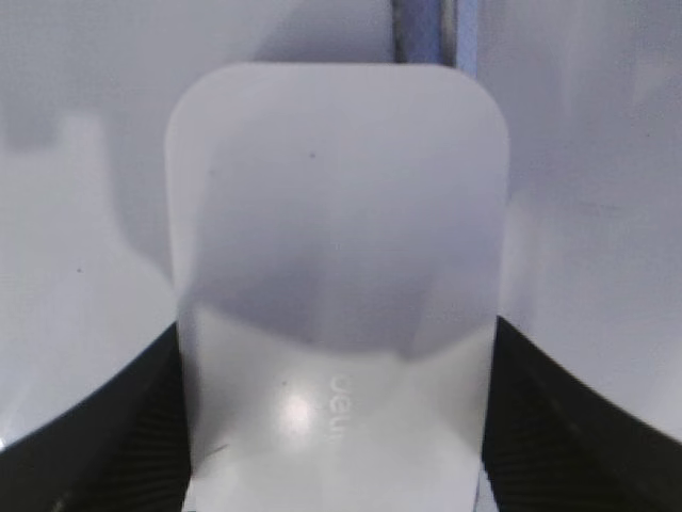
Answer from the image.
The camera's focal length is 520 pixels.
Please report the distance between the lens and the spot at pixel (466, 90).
4 inches
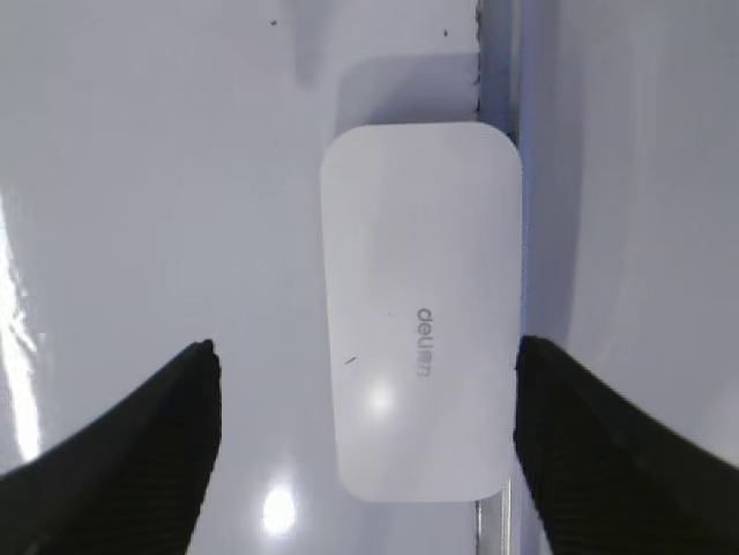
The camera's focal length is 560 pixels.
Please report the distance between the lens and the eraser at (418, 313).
7 inches
